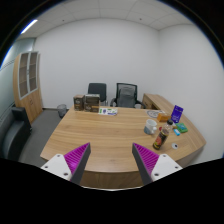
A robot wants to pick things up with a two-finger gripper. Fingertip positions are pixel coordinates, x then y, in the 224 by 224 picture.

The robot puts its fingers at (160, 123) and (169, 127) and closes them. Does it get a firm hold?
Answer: No

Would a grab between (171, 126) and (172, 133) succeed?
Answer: No

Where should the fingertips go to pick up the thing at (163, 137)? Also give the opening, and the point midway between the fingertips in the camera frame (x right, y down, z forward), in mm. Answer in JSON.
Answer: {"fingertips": [[164, 123], [173, 126]], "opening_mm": 60, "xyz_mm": [335, 81, 436]}

